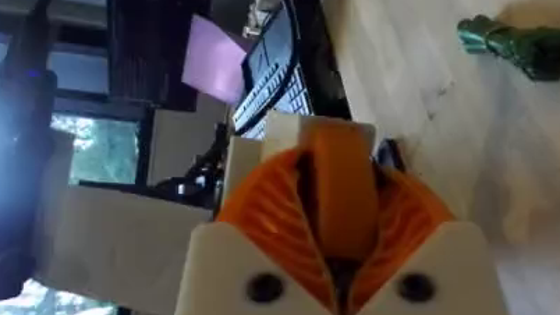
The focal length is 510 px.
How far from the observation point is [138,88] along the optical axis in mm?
1928

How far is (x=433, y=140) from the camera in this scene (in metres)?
0.437

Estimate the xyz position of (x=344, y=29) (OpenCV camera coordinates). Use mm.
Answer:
(90, -177, 700)

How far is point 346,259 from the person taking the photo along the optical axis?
6.56 inches

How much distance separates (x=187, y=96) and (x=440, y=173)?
164.0 centimetres

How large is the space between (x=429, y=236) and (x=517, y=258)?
20.0 centimetres

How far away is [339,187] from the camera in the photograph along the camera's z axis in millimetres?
175

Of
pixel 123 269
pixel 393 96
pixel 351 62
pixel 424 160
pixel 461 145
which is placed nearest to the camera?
pixel 123 269

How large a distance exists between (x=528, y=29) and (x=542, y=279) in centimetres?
15.3

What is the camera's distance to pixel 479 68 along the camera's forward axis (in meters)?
0.383

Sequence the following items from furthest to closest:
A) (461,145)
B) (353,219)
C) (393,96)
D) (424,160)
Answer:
(393,96)
(424,160)
(461,145)
(353,219)

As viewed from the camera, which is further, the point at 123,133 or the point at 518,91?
the point at 123,133

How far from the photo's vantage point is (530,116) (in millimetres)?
322

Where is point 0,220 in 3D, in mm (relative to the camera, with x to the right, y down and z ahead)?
(-143, 33, 279)

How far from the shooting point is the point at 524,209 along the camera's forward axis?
0.317 meters

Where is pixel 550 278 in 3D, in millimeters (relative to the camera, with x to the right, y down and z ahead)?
(160, 72, 288)

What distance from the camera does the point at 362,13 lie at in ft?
2.105

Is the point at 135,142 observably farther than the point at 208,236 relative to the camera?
Yes

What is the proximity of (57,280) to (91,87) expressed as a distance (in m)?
2.618

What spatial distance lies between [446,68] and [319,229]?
1.014 ft

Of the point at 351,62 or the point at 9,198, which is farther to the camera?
the point at 351,62

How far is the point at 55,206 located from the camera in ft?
0.964

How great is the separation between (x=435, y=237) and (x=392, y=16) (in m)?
0.449
